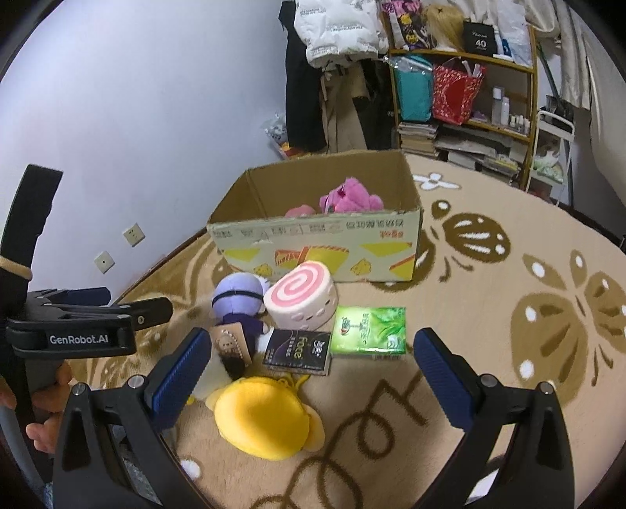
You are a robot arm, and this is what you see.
How far is the dark tissue pack near (297,351) from me, looking through this camera?
(A) 15.6 cm
(B) 10.7 cm
(C) 22.9 cm
(D) 33.5 cm
(C) 22.9 cm
which one closer to camera, the green tissue pack near (370,329) or the cardboard box near (317,251)?
(A) the cardboard box
(B) the green tissue pack
(B) the green tissue pack
Who's closer to the camera, the shelf near (498,130) or the pink swirl roll cushion near (301,300)?
(A) the shelf
(B) the pink swirl roll cushion
(B) the pink swirl roll cushion
Would you say the purple-haired doll near (239,304) or the yellow plush near (262,415) is farther from the camera?
(A) the yellow plush
(B) the purple-haired doll
(B) the purple-haired doll
If you stretched a string from the yellow plush near (262,415) straight to the green tissue pack near (370,329), how long would it be?
(A) 33.8 cm
(B) 20.9 cm
(C) 13.0 cm
(C) 13.0 cm
How far is the pink plush near (350,198) from where the picture was taken?
(A) 23.2 cm
(B) 6.8 cm
(C) 12.6 cm
(A) 23.2 cm
